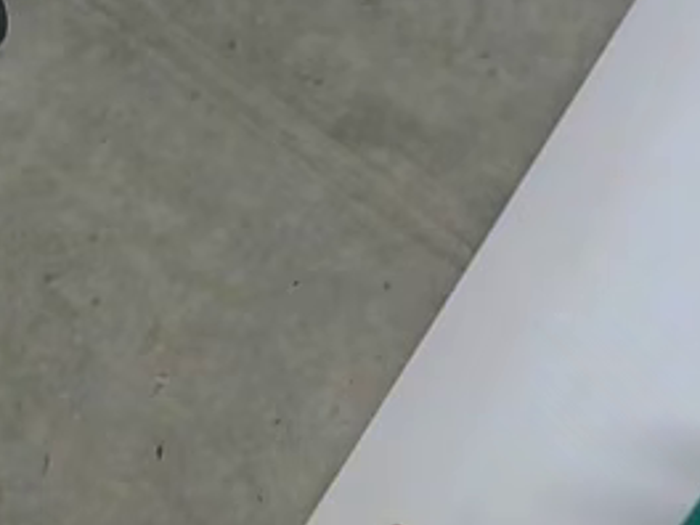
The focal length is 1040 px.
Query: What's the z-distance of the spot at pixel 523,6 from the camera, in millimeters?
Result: Depth: 695 millimeters.
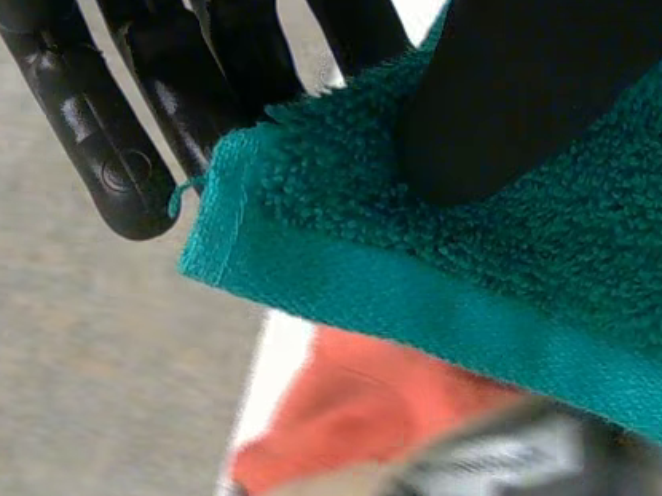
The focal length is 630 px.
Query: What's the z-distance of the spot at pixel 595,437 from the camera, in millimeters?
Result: Depth: 194 millimeters.
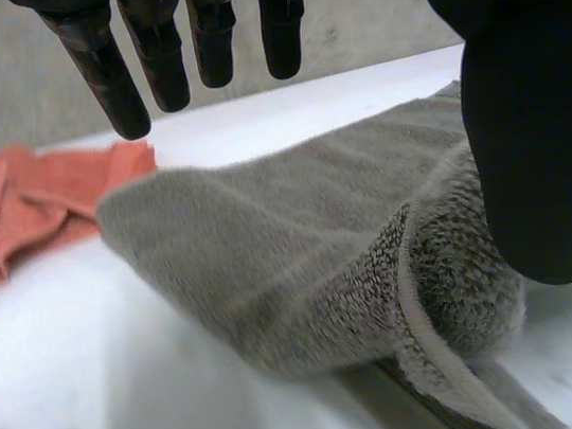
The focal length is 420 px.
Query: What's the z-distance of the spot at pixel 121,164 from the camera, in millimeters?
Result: Depth: 410 millimeters.
